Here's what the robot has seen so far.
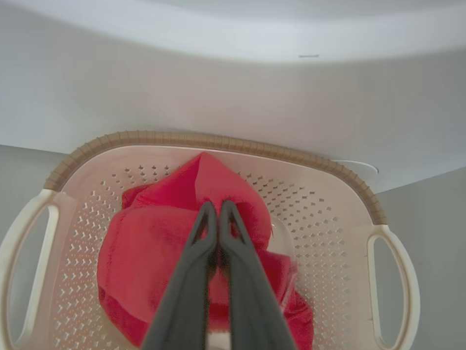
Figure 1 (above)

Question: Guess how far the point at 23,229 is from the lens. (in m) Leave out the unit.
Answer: 0.146

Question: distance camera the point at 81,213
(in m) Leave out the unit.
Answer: 0.206

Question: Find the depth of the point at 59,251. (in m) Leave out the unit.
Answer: 0.188

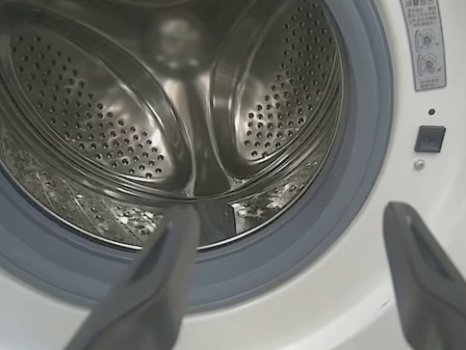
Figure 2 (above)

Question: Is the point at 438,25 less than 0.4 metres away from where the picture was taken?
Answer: yes

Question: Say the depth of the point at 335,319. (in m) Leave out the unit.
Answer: 0.401

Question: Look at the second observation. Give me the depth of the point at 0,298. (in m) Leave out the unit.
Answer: 0.386

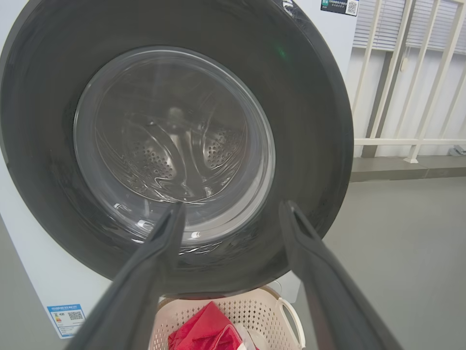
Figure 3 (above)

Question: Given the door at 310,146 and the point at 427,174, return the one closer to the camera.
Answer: door at 310,146

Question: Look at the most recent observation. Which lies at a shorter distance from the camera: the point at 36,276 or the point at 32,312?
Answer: point at 36,276

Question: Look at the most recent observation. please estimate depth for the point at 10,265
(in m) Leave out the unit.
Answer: 0.631

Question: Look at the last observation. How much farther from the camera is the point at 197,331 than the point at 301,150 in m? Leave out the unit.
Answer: 0.155

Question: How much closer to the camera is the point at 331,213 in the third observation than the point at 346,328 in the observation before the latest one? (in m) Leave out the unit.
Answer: 0.072

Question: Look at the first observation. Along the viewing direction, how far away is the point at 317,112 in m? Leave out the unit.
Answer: 0.164

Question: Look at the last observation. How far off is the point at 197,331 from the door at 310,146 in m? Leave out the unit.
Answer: 0.438

